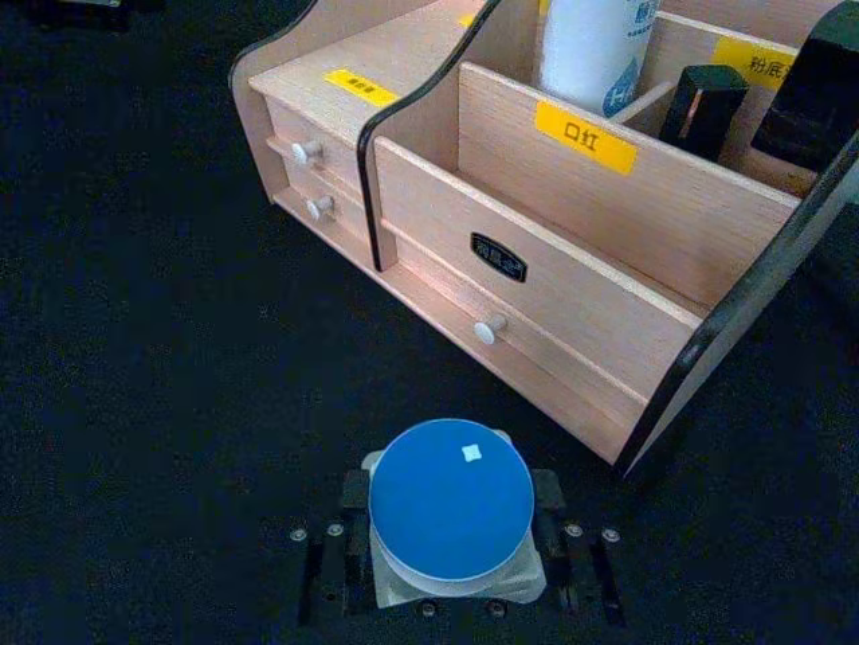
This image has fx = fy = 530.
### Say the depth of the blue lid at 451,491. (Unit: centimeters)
14.8 cm from the camera.

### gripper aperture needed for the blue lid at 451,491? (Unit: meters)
My estimate is 0.046 m.

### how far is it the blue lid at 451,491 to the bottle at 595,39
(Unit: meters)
Around 0.182 m.

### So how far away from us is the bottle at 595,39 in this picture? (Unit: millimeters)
It's 209 mm away.

